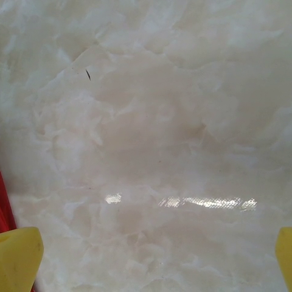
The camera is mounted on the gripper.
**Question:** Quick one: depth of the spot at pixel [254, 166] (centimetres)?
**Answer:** approx. 14.8 centimetres

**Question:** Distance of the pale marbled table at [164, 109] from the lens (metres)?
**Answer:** approx. 0.182 metres

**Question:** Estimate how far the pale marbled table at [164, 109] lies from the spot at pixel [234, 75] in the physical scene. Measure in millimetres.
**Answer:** approx. 55 millimetres

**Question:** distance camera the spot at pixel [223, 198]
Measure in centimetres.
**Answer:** approx. 15.3 centimetres

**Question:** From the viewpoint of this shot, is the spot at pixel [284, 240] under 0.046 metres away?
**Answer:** no

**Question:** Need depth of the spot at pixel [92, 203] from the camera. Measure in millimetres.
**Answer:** approx. 198 millimetres

